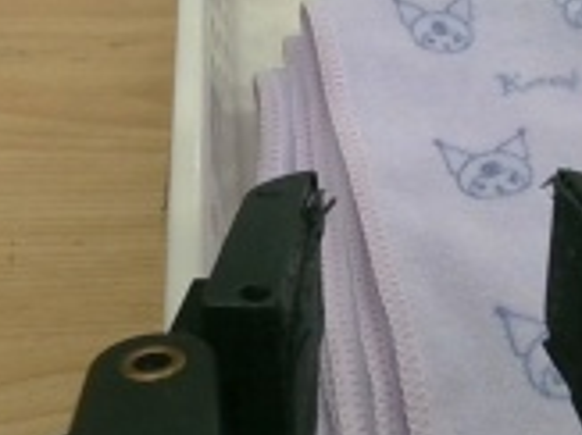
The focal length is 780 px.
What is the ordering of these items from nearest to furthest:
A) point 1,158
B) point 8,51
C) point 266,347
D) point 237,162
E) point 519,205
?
1. point 266,347
2. point 519,205
3. point 237,162
4. point 1,158
5. point 8,51

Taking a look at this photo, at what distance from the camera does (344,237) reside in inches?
7.83

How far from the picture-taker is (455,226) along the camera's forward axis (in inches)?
7.81

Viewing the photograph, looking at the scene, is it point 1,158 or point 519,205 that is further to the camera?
point 1,158

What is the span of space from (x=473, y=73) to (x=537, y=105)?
0.023m

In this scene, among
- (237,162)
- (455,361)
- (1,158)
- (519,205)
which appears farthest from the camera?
(1,158)

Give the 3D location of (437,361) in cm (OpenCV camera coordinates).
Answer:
(3.3, 3.2, 17.3)

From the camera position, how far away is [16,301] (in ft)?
0.720

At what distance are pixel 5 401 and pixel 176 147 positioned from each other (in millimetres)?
99

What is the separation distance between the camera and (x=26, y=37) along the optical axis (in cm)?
29.5

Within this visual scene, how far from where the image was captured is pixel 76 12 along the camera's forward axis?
12.02 inches

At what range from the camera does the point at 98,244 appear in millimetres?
232

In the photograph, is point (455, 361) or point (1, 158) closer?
point (455, 361)

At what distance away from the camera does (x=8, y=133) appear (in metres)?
0.262

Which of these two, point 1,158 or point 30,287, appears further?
point 1,158

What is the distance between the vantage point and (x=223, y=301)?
0.075 m

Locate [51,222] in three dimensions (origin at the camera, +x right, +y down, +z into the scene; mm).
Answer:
(-70, 1, 237)

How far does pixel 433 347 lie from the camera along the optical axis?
17.5 cm

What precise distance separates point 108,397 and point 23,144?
21.0cm

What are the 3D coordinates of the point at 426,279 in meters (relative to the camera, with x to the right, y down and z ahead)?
(0.033, 0.015, 0.187)

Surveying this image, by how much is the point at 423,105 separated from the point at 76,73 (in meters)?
0.129

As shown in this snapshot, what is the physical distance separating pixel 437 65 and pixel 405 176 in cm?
4.7
